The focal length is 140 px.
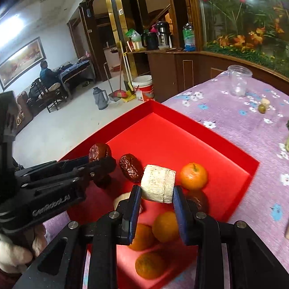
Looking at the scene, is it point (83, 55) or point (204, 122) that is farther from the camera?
point (83, 55)

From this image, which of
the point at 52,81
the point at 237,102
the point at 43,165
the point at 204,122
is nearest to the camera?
the point at 43,165

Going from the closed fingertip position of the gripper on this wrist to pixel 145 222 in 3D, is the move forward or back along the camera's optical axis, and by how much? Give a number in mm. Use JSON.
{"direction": "forward", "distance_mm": 23}

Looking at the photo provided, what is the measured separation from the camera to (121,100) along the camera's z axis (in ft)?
6.948

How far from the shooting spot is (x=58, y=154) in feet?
5.072

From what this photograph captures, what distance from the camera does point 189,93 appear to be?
0.340 metres

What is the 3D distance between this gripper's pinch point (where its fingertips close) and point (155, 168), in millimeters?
22

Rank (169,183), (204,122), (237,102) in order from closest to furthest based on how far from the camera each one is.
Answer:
(169,183)
(204,122)
(237,102)

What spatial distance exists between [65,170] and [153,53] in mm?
1564

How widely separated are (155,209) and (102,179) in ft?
0.266

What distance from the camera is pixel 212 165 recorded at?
185mm

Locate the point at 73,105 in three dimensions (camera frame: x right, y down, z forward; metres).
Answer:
(-1.552, -0.870, 2.596)

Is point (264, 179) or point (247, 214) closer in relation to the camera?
point (247, 214)

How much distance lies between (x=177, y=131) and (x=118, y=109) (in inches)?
71.13

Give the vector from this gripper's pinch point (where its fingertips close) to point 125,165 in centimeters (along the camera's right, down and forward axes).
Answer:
(-3.7, -1.7, 5.7)

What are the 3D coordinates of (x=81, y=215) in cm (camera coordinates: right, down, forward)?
(-9.5, 10.0, 16.5)

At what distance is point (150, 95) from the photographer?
181.3cm

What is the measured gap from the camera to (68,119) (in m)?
2.160

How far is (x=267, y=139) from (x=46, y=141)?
254.8 cm

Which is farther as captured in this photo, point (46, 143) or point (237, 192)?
point (46, 143)

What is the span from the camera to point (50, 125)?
223.3 cm

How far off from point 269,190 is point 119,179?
0.237 meters

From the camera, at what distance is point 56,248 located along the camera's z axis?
0.144 feet

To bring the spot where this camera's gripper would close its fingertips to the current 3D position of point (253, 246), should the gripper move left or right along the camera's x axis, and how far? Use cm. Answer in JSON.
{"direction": "right", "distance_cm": 4.5}

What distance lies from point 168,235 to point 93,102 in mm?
2620

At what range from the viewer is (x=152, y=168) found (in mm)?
128

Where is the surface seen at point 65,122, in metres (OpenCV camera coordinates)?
(-1.413, -0.401, 2.113)
